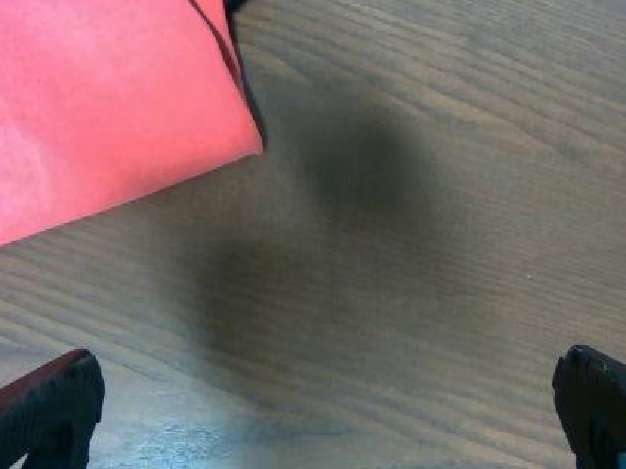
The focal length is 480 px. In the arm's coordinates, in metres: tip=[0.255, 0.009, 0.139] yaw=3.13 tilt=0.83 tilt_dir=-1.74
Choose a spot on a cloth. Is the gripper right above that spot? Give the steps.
Cloth: pixel (49, 99)
Going straight down, the gripper lands at: (276, 379)
Error right in the picture: about -0.110 m
Error up in the picture: about 0.116 m
Picture right, in the arm's axes = (cos(yaw), sin(yaw)) = (cos(3.13), sin(3.13)) = (-1.000, 0.012)
Picture up, in the arm's axes = (-sin(yaw), cos(yaw)) = (-0.012, -1.000)
Move = error right * picture right + error up * picture up = -0.110 * (-1.000, 0.012) + 0.116 * (-0.012, -1.000) = (0.109, -0.117) m
Goal = tip + move = (0.255, 0.009) + (0.109, -0.117) = (0.364, -0.108) m
Distance to move = sqrt(0.109^2 + (-0.117)^2) = 0.160 m
Lined up (within 0.02 m)? 0.160 >= 0.02, so no
